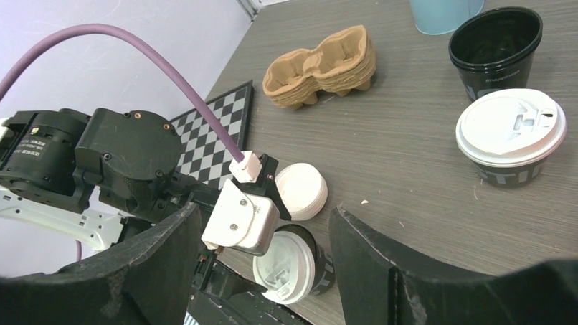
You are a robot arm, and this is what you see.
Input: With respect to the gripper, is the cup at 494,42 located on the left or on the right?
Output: right
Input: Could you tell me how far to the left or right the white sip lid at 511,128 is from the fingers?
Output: right by 9.6 inches
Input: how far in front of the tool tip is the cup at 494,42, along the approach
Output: 12.0 inches
